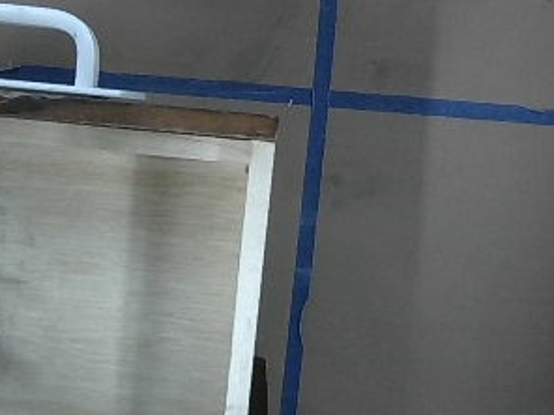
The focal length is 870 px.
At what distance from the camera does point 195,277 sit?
0.395m

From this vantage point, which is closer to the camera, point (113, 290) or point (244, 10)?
point (113, 290)

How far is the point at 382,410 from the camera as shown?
53.2cm

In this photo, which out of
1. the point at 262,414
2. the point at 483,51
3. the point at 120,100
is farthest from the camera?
the point at 483,51

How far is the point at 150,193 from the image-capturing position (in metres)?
0.390

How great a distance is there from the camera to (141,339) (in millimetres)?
399

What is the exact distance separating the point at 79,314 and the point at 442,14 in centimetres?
25.9

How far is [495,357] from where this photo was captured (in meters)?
0.526

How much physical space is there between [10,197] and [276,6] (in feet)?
0.617

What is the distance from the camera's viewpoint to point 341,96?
1.623 feet

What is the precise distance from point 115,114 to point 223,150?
1.86 inches

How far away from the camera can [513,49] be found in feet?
1.608

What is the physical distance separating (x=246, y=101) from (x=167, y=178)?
0.120 m

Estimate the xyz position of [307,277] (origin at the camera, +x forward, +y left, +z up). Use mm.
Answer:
(515, -18, -41)

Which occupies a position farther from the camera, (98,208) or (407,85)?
(407,85)

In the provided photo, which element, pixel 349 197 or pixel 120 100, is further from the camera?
pixel 349 197

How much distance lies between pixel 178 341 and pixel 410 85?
0.202 m

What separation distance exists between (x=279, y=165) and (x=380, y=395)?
153 mm

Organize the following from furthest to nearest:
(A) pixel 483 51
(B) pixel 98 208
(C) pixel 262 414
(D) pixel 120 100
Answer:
(A) pixel 483 51, (C) pixel 262 414, (B) pixel 98 208, (D) pixel 120 100

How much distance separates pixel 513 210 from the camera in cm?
50.9

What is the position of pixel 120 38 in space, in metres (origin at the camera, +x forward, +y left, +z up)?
(0.487, 0.089, 0.097)

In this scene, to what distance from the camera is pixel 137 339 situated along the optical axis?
1.310ft

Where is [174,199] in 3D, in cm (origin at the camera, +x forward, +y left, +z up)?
(39.1, 4.6, 0.4)
